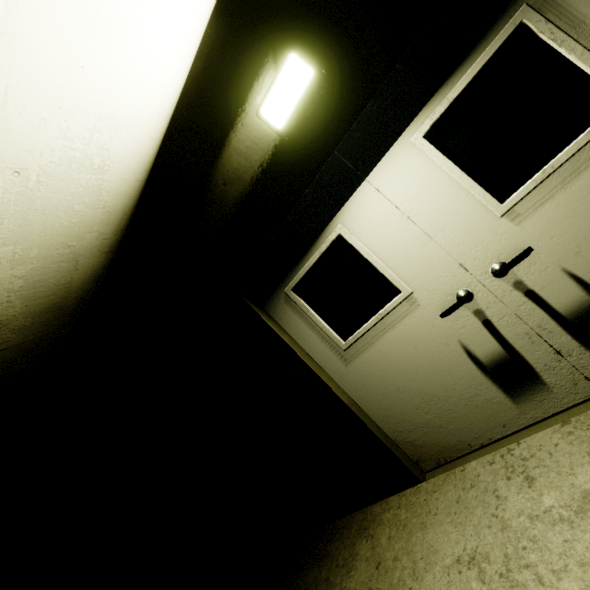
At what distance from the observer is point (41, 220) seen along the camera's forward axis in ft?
6.69

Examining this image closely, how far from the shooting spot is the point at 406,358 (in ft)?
8.10

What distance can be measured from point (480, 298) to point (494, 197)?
0.68 metres

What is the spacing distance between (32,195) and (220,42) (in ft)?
5.29

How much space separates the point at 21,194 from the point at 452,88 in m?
2.75

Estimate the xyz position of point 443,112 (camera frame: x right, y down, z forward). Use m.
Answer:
(0.95, -1.17, 1.88)

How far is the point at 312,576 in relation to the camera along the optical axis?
9.12ft

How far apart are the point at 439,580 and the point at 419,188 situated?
2.53 m

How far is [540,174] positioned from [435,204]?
579 millimetres

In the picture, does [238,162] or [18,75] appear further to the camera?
[238,162]

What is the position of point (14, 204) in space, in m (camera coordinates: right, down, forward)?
(-1.73, -0.56, 1.82)

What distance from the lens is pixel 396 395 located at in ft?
8.54

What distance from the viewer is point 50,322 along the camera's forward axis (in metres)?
2.88

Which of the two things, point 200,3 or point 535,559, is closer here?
point 535,559

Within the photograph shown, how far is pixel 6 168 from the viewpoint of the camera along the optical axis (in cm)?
165

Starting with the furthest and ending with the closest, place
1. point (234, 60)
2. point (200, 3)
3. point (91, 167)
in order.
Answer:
point (234, 60) → point (91, 167) → point (200, 3)

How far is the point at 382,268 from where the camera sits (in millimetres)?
2326

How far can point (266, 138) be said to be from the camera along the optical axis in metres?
2.32

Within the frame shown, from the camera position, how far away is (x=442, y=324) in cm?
227

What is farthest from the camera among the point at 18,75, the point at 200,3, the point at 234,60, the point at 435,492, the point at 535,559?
the point at 435,492

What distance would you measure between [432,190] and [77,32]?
2.18 m

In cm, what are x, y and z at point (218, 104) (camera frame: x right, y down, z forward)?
(-63, -157, 243)
